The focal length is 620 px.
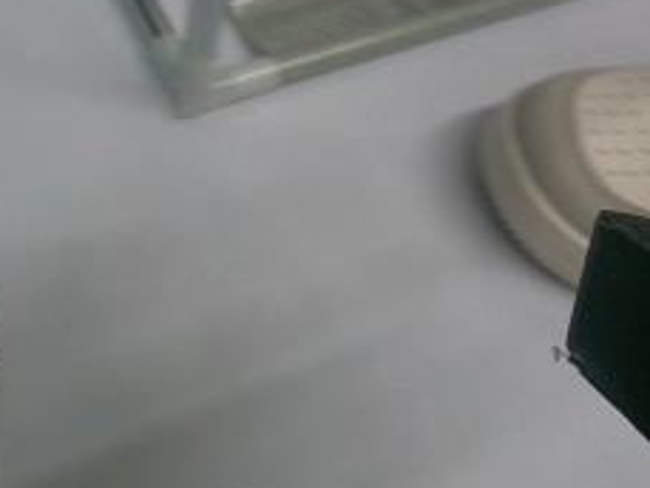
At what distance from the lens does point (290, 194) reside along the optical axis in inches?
7.58

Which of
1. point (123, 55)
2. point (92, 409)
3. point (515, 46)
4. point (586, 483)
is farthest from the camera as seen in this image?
point (515, 46)

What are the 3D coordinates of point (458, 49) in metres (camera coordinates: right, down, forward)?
(0.049, -0.073, 0.240)

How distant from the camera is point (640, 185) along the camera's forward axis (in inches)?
7.08

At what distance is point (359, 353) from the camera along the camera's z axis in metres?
0.18

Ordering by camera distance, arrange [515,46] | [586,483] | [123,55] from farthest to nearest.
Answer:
[515,46] > [123,55] > [586,483]

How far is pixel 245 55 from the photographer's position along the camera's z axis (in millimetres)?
206

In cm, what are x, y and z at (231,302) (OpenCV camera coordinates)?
(-2.7, 1.6, 17.2)

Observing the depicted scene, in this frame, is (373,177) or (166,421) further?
(373,177)

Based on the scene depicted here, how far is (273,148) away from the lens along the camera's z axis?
0.650 feet

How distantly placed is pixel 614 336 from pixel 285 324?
0.10m

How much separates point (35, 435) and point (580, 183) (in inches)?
6.17

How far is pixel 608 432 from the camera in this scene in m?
0.19

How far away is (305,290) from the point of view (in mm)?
180

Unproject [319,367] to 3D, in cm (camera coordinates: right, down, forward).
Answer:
(-0.2, 3.3, 17.2)

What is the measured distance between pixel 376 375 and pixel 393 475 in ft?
0.08

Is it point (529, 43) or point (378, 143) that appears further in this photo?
point (529, 43)

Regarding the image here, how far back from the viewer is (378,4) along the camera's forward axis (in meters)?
0.23

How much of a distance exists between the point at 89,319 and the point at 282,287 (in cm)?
5.5

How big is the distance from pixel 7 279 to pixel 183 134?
70 mm

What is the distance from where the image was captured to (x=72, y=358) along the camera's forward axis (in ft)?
0.50

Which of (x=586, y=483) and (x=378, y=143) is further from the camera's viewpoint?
(x=378, y=143)

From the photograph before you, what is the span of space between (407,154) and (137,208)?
0.09 meters
